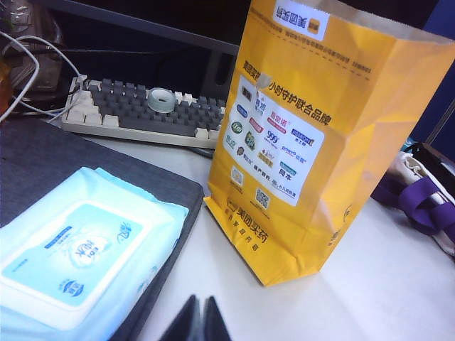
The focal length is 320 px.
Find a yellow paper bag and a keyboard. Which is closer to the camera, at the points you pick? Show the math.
Yellow paper bag: pixel (321, 131), depth ≈ 26.3 cm
Keyboard: pixel (146, 114), depth ≈ 53.3 cm
Compare the depths: 26.3 < 53.3
Answer: yellow paper bag
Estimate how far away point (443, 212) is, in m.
0.516
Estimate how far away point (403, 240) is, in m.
0.522
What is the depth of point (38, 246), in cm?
24.4
